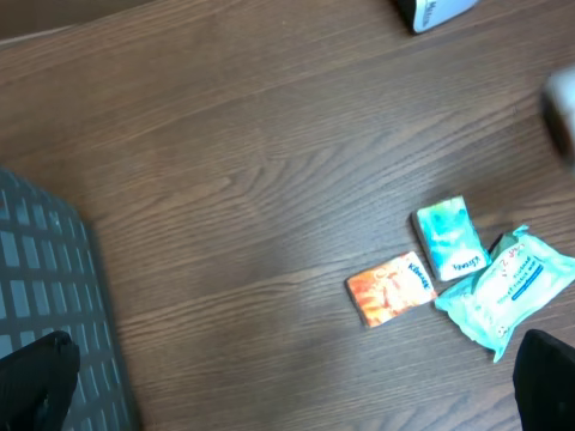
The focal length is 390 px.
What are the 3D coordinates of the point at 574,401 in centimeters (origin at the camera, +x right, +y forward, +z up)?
(5.1, 6.9, -3.3)

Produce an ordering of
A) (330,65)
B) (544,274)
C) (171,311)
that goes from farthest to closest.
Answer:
(330,65), (171,311), (544,274)

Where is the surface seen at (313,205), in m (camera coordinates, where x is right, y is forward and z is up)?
(0.028, 0.428, 0.011)

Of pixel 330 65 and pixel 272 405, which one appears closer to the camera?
pixel 272 405

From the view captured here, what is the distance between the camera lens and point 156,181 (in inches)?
17.69

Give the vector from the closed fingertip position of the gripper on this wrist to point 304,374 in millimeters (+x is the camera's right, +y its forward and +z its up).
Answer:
(20, 304, -129)

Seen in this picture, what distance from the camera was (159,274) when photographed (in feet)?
1.412

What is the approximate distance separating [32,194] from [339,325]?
31.1 cm

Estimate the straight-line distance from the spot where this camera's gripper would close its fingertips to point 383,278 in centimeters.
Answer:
30.2

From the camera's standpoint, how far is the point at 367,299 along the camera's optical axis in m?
0.380

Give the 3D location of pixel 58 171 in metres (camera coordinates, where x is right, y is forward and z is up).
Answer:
(-0.276, 0.463, 0.053)

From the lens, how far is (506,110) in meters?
0.426

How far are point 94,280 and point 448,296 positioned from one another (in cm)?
35.9

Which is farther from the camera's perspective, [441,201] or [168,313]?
[168,313]

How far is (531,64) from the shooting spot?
433 millimetres

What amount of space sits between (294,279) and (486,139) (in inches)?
10.18

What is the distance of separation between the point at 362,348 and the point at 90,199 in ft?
1.147

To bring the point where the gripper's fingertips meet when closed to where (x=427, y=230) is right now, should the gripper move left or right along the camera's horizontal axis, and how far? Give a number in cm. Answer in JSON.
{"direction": "right", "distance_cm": 13.9}

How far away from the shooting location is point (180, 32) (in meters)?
0.480

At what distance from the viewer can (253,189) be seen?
43.7 centimetres

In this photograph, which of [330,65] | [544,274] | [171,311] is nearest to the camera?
[544,274]

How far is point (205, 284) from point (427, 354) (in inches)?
9.52

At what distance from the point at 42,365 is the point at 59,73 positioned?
0.518 m

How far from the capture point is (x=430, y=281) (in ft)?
1.230

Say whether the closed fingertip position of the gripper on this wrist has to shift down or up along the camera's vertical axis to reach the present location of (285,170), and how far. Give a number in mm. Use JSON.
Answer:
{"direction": "up", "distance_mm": 84}

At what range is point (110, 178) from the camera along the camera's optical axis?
0.455 metres
